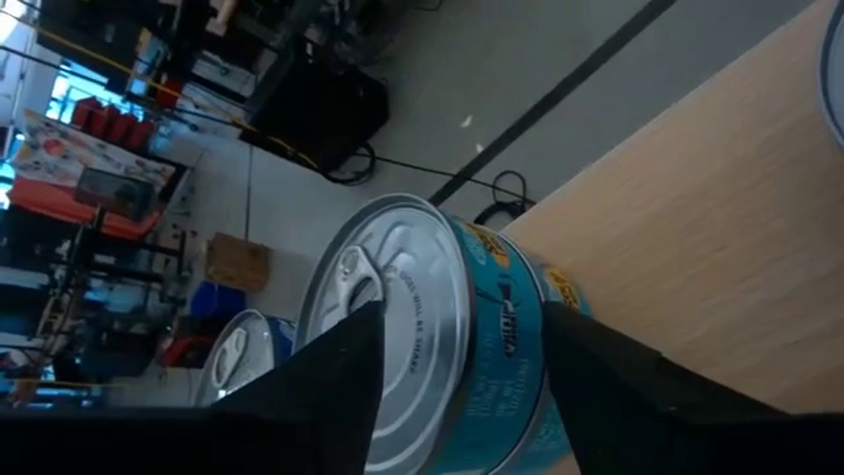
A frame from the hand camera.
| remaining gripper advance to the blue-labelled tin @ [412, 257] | 16 mm |
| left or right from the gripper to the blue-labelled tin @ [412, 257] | left |
